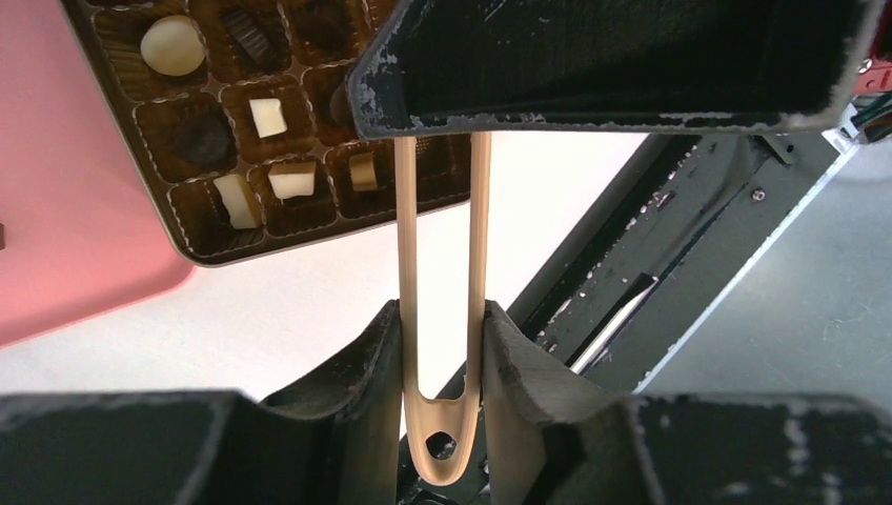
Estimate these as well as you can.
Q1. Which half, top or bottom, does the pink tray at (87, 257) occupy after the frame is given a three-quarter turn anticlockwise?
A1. top

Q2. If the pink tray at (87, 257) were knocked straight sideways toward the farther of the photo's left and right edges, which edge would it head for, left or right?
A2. right

